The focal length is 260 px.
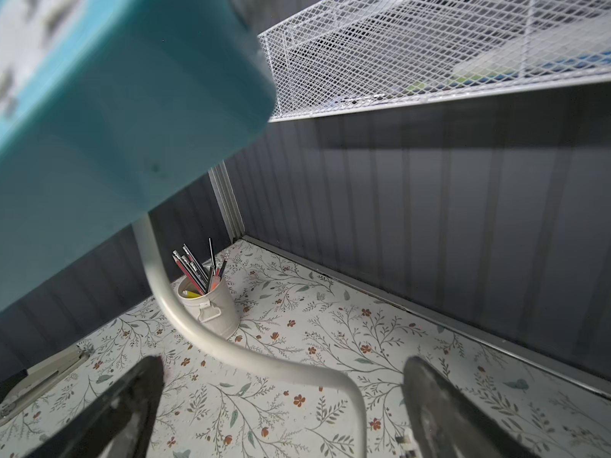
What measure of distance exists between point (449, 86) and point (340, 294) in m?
0.406

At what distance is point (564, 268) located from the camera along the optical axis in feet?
1.129

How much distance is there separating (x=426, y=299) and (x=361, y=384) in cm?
20.8

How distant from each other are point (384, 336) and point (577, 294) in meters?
0.246

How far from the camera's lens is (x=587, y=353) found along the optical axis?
371 millimetres

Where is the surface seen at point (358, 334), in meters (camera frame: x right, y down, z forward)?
(0.091, 0.172, 0.464)

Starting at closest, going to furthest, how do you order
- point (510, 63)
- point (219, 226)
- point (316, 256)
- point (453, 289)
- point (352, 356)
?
point (510, 63) → point (352, 356) → point (453, 289) → point (316, 256) → point (219, 226)

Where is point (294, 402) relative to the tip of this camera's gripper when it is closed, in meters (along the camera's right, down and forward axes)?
(-0.010, 0.189, 0.286)

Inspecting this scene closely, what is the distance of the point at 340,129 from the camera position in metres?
0.471

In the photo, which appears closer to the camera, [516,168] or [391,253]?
[516,168]

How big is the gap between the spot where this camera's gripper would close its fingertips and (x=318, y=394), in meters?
0.343

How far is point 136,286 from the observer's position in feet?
2.314

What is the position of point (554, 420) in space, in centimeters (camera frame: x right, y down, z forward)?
(28.4, 20.5, 32.4)

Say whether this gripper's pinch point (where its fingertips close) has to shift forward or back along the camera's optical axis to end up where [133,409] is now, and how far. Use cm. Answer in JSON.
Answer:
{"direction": "back", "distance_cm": 2.4}

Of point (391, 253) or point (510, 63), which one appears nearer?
point (510, 63)

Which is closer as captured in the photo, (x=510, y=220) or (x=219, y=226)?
(x=510, y=220)

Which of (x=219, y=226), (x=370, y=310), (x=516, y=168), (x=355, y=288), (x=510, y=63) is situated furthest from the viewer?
(x=219, y=226)

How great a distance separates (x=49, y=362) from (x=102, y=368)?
0.104 m

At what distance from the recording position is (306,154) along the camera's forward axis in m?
0.555

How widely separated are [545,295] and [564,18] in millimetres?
313

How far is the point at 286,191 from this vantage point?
65.9 cm

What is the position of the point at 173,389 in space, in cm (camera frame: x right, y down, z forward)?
(-22.8, 25.8, 42.8)

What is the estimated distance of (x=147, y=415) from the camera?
79 millimetres

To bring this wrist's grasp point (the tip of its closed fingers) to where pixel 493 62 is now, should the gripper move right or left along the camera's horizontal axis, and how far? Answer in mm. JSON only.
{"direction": "right", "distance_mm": 160}

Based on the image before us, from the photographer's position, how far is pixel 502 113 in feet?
1.037

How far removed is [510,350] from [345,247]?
312 mm

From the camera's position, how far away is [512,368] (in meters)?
0.379
